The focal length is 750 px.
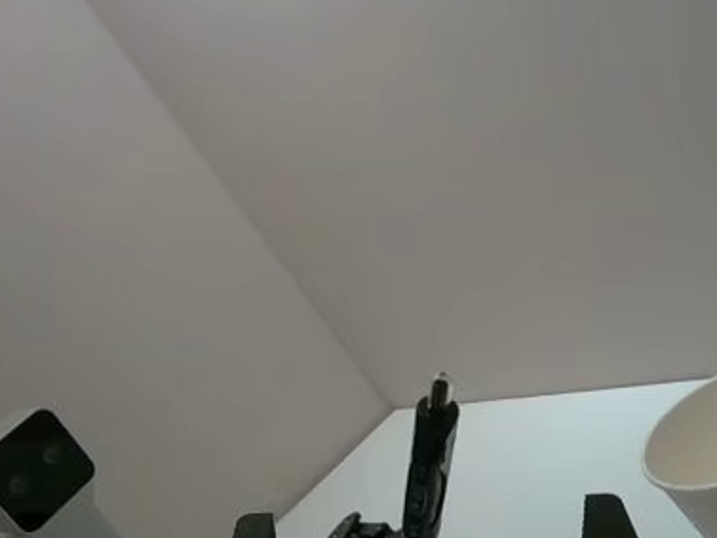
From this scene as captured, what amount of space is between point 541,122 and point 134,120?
54.1cm

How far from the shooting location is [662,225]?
525 mm

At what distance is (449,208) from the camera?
685 mm

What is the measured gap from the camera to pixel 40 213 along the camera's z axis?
85.1cm

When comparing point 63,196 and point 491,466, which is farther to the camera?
point 63,196

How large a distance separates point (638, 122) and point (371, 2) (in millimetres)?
233

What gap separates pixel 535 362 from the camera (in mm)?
742

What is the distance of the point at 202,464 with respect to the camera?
890mm

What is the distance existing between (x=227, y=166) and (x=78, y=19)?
0.232 metres

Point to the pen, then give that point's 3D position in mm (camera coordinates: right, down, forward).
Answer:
[421, 480], at (18, 59, 204)

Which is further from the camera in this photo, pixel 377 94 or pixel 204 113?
pixel 204 113

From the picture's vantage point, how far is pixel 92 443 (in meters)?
0.839

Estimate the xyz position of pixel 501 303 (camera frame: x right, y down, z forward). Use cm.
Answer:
(13.9, 3.4, 71.9)

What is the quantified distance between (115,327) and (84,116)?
24.4 cm

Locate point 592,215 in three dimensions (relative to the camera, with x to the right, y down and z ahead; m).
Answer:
(0.181, -0.041, 0.569)

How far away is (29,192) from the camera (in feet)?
2.783

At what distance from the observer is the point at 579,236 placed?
1.944 feet
